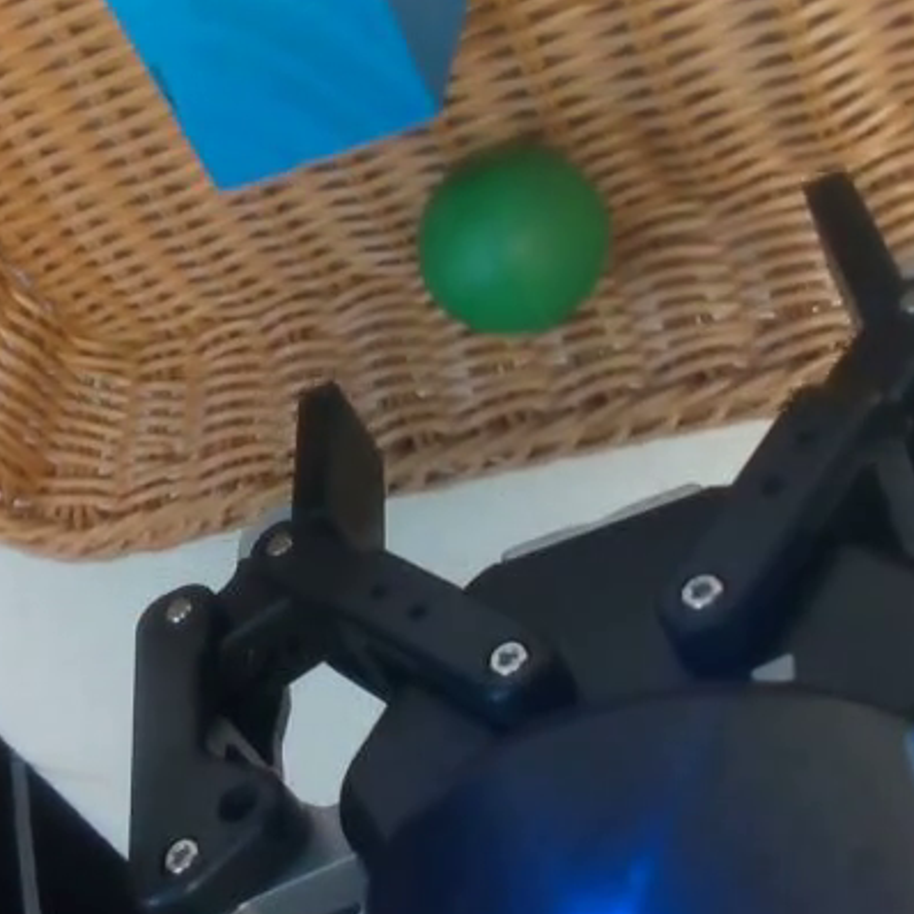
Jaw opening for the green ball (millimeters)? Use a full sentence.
The span of the green ball from edge to edge is 43 millimetres.
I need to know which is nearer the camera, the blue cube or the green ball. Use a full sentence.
Of the blue cube and the green ball, the lower depth value goes to the blue cube.
